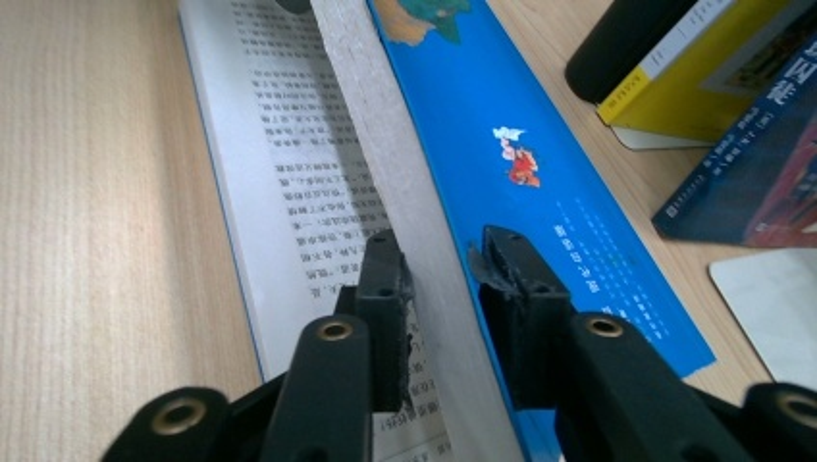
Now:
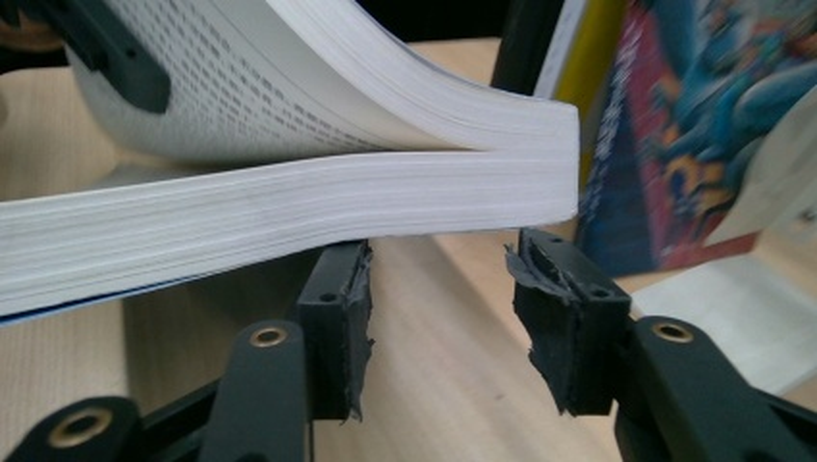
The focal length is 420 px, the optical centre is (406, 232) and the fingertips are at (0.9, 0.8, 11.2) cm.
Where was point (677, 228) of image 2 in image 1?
[785, 206]
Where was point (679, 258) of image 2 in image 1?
[766, 237]
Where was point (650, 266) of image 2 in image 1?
[739, 238]
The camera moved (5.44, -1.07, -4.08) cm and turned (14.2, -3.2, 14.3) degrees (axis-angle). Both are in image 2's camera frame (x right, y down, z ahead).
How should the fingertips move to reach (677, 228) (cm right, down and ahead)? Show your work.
In image 1: (785, 206)
Lens distortion: small
Without the rotation = (785, 206) rotated by (-14.2, 3.2, -14.3) degrees = (818, 211)
Shift in x = 818 - 677 = 141 px
Pixels from centre = 818 - 406 = 412 px
Depth = (focal length * move right - pixels from centre * move ahead) / shift = (420 * 5.44 - 412 * (-4.08)) / 141 = (2284.8 - (-1680.96)) / 141 = 3965.76 / 141 = 28.1 cm
Right of the camera: about 18.3 cm
Down from the camera: about -0.3 cm
Offset = (right, down, depth) - fingertips = (18.3, -0.3, 28.1) - (0.9, 0.8, 11.2) = (17.4, -1.1, 16.9) cm
Would closing now pinch that exact spot? no
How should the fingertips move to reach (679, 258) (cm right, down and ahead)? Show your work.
In image 1: (766, 237)
Lens distortion: small
Without the rotation = (766, 237) rotated by (-14.2, 3.2, -14.3) degrees = (814, 246)
Shift in x = 814 - 679 = 135 px
Pixels from centre = 814 - 406 = 408 px
Depth = (focal length * move right - pixels from centre * move ahead) / shift = (420 * 5.44 - 408 * (-4.08)) / 135 = (2284.8 - (-1664.64)) / 135 = 3949.44 / 135 = 29.3 cm
Right of the camera: about 19.3 cm
Down from the camera: about 1.9 cm
Offset = (right, down, depth) - fingertips = (19.3, 1.9, 29.3) - (0.9, 0.8, 11.2) = (18.4, 1.1, 18.1) cm
Would closing now pinch that exact spot? no
